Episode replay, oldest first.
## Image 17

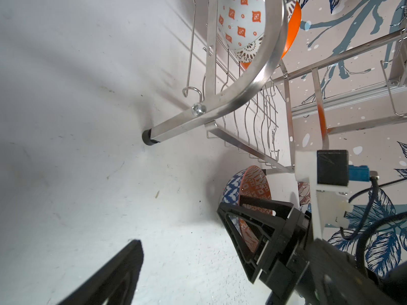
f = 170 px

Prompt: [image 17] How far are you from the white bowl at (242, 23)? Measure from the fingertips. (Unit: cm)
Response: approx. 22.1 cm

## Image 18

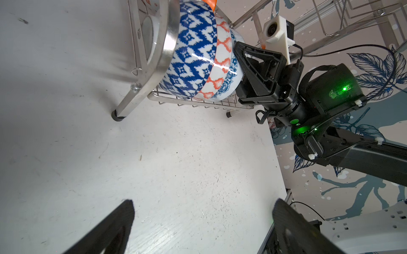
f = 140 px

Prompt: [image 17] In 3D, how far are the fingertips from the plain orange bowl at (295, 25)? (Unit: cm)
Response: approx. 26.6 cm

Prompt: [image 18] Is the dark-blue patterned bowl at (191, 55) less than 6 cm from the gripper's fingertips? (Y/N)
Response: N

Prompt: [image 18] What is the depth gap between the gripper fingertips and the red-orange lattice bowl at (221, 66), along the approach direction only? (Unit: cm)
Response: approx. 12.8 cm

